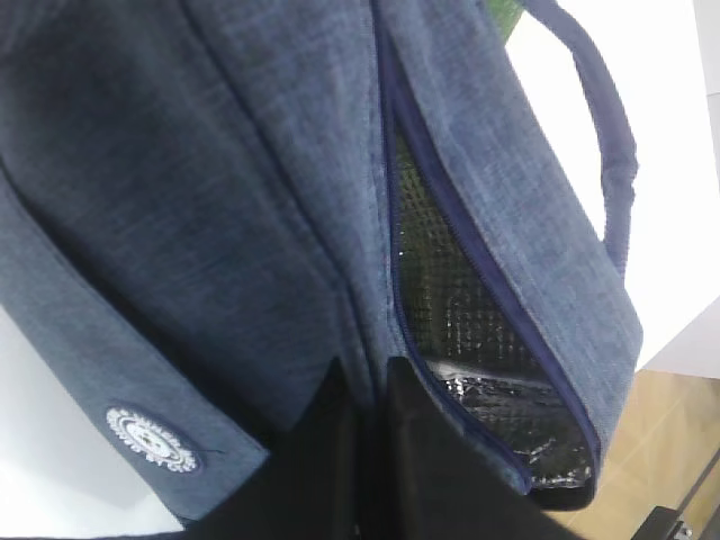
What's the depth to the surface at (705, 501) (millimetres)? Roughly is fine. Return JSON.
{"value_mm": 2068}
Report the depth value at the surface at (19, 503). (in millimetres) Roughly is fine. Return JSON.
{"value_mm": 218}
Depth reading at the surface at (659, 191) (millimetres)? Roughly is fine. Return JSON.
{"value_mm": 593}
